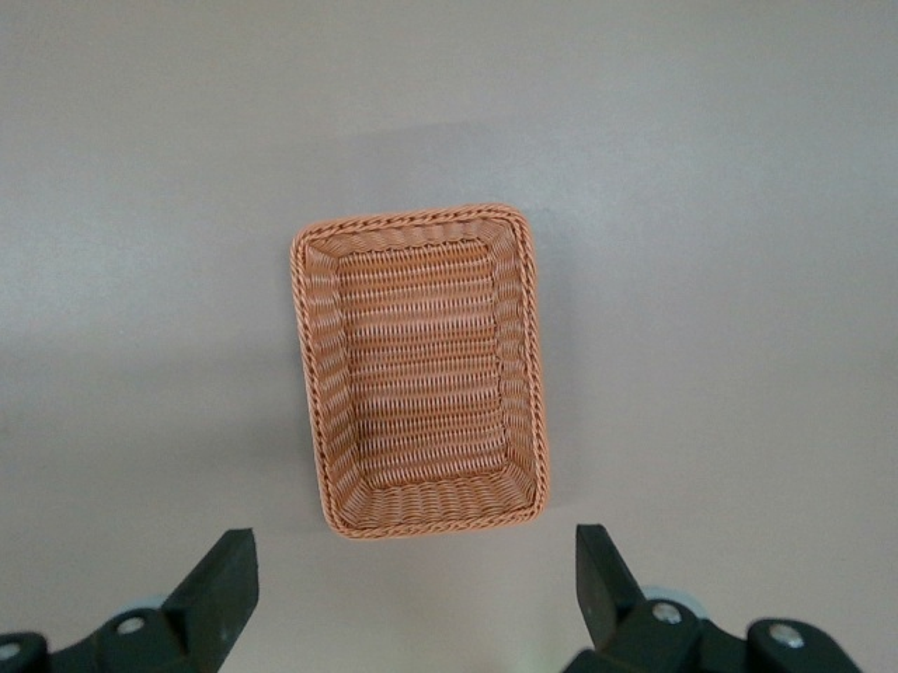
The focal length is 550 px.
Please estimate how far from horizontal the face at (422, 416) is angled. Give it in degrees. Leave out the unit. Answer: 1
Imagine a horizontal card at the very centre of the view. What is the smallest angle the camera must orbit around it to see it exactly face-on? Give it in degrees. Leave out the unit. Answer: 8
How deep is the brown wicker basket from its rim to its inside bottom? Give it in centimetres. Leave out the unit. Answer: 5.8
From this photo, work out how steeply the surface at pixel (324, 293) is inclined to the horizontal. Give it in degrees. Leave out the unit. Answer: 65
